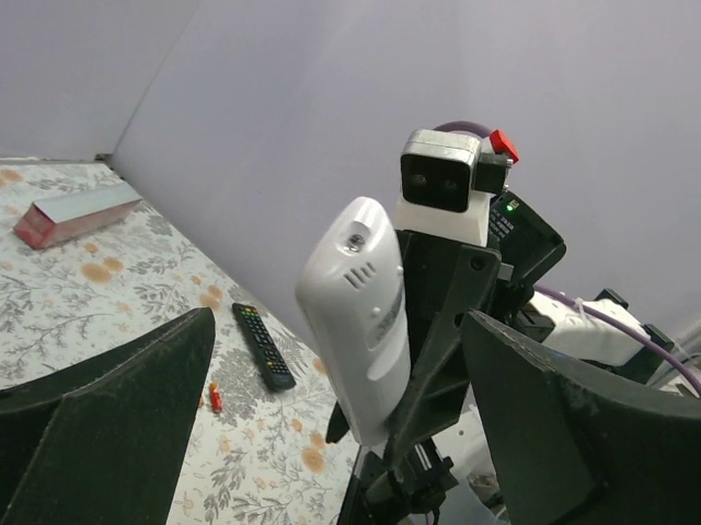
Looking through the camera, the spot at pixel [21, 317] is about 47.1 centimetres away.
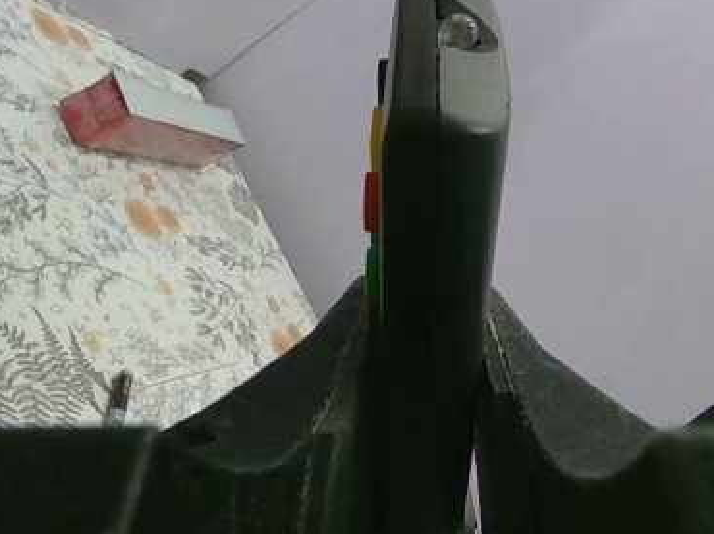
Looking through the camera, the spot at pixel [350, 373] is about 9.8 centimetres away.
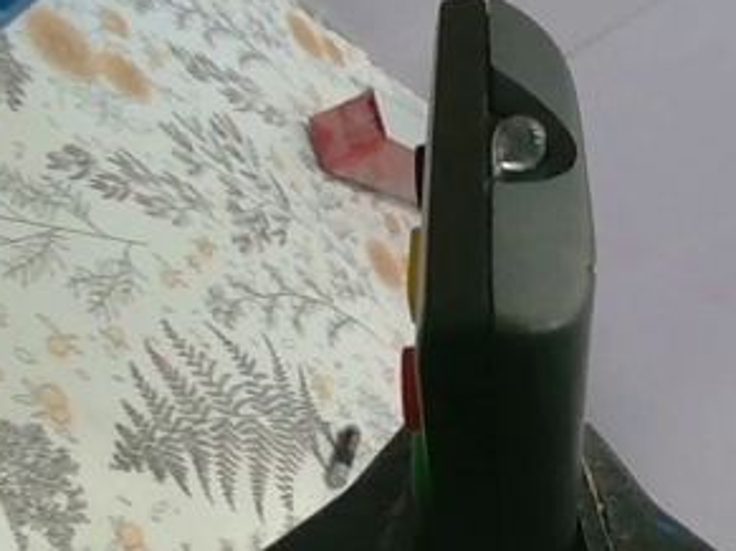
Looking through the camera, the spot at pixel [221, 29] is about 66.4 centimetres away.
